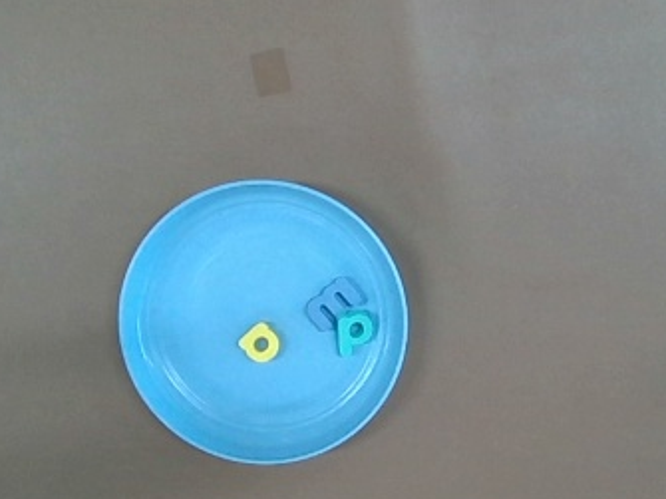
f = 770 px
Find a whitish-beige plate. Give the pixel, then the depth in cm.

I'd need a view that shows the whitish-beige plate, and this one doesn't.

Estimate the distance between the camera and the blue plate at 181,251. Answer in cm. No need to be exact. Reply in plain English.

From where the picture was taken, the blue plate at 181,251 is about 54 cm away.

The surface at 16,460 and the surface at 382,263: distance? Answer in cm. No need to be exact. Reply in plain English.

The distance from the surface at 16,460 to the surface at 382,263 is 31 cm.

